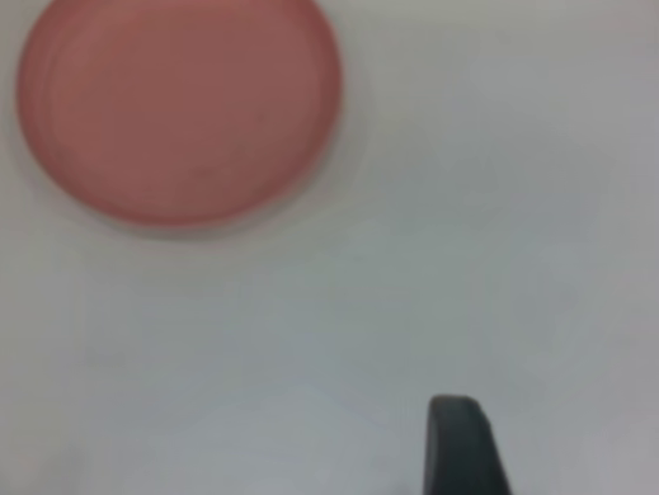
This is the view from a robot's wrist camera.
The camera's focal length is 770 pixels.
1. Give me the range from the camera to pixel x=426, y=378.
43.8 cm
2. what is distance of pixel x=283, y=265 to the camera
45.9 cm
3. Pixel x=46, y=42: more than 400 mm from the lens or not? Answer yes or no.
yes
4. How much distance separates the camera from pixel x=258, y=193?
46.7 cm
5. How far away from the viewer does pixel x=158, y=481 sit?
41.6 cm
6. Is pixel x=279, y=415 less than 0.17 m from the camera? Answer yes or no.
no
